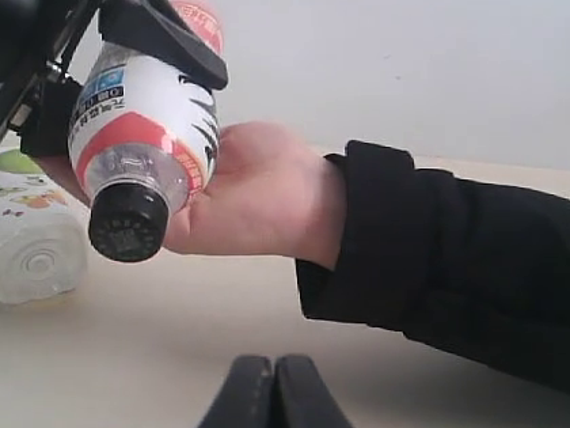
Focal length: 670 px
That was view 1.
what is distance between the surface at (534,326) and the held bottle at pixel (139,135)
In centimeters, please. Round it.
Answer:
20
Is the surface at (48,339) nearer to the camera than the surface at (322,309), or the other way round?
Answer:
surface at (322,309)
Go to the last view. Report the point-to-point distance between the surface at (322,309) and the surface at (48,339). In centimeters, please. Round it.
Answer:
17
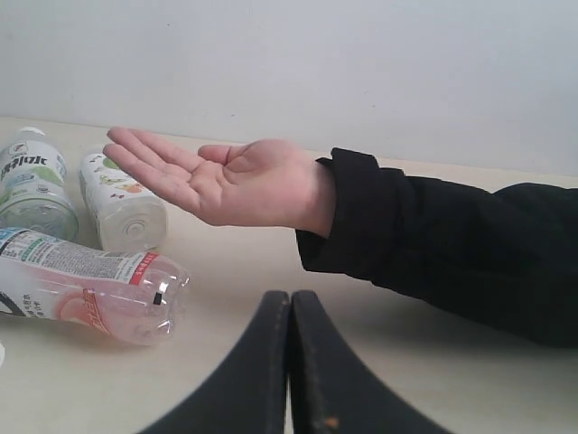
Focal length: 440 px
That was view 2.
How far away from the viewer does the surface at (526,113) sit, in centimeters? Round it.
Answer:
60
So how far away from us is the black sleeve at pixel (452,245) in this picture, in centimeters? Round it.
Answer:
29
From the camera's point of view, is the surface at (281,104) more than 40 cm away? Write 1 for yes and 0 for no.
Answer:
1
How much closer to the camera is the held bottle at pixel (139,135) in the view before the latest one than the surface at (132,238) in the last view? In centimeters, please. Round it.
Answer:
14
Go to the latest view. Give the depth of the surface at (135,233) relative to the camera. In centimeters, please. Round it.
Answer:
39
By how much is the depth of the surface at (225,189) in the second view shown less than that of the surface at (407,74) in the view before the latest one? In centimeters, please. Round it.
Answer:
33
